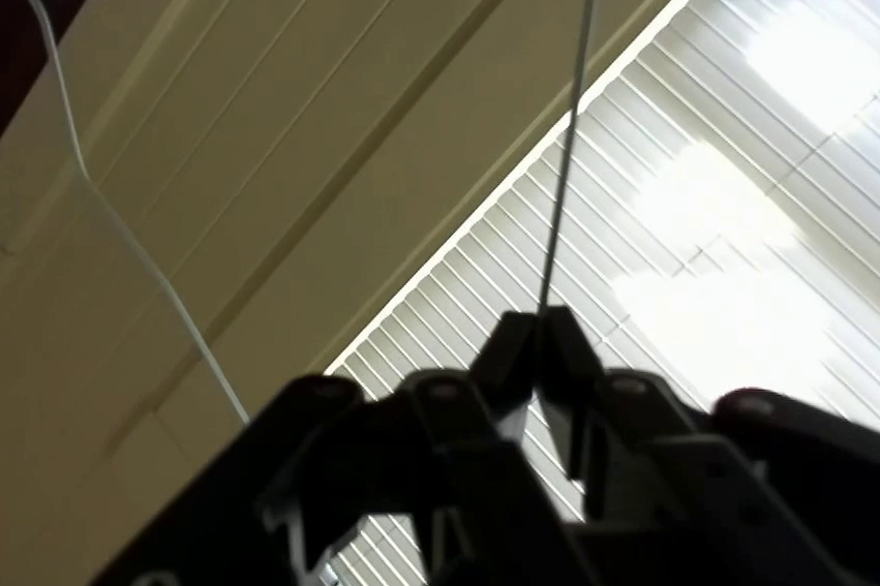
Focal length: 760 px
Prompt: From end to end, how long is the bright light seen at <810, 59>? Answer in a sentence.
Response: Taking its longest dimension, the bright light seen at <810, 59> measures about 0.109 metres.

